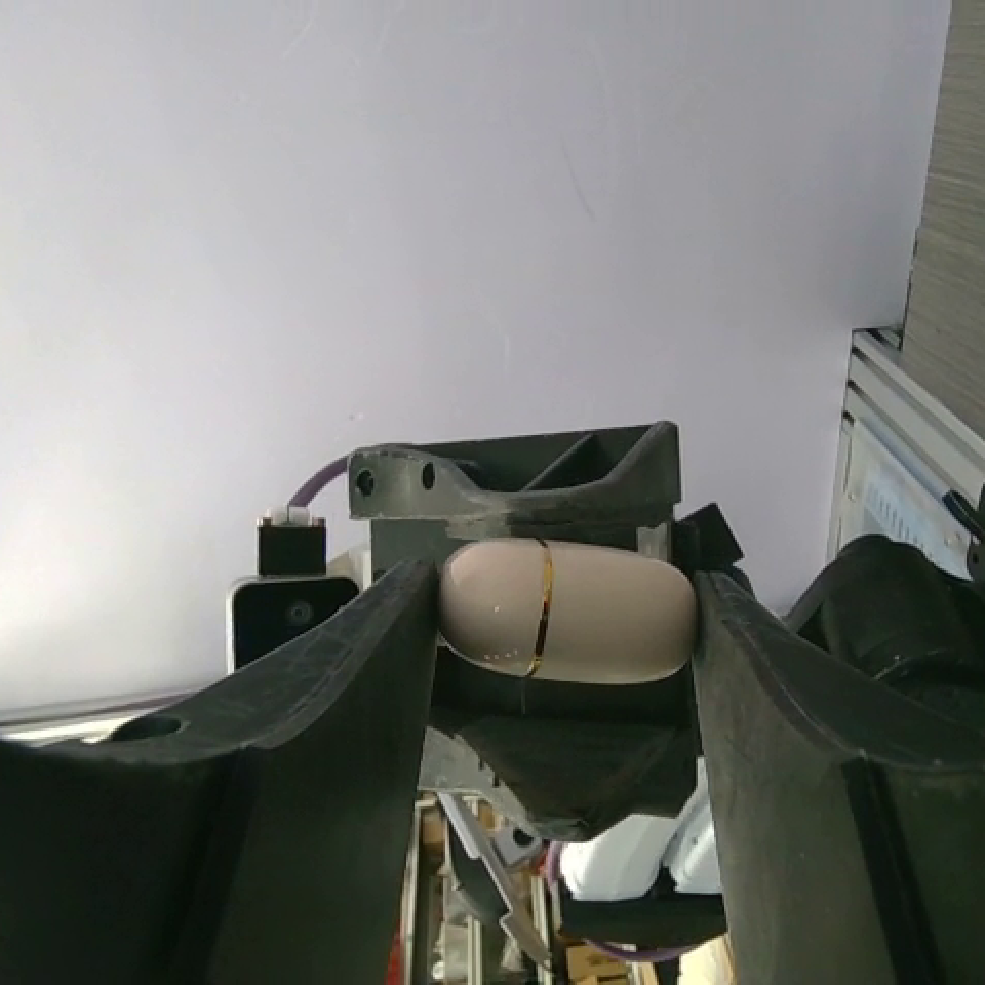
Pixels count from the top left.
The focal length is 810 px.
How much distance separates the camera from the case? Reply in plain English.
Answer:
The case sits about 0.13 metres away.
